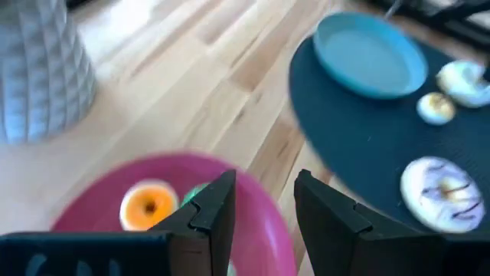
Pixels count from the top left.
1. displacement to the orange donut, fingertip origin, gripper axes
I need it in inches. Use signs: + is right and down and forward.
-3.9, 2.9, 3.8
